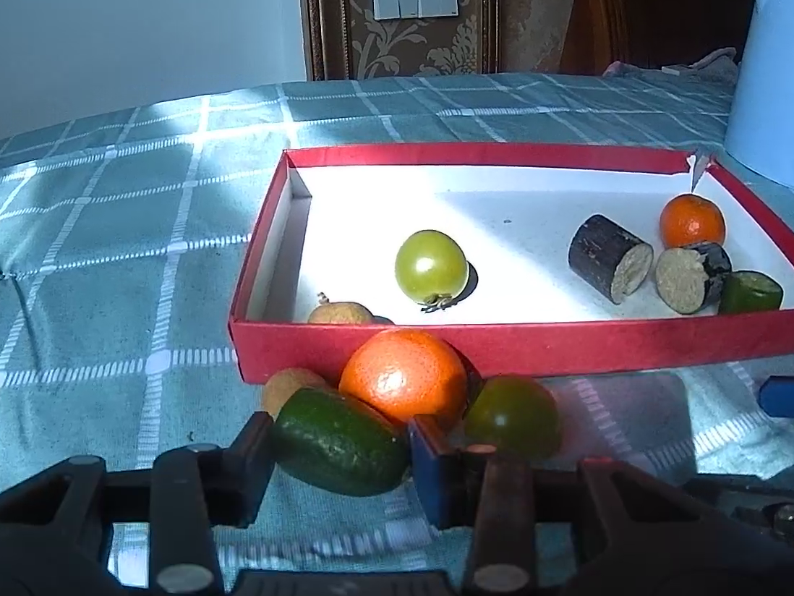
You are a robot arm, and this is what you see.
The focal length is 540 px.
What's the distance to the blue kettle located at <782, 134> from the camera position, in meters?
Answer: About 0.372 m from the camera.
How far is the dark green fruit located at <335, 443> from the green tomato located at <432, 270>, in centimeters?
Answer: Roughly 11.8 cm in a straight line.
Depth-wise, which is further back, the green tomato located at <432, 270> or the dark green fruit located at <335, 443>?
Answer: The green tomato is further away.
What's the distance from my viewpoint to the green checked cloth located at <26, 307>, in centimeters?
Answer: I'd estimate 27.9 cm.
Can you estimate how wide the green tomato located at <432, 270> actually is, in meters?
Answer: That'd be about 0.035 m.
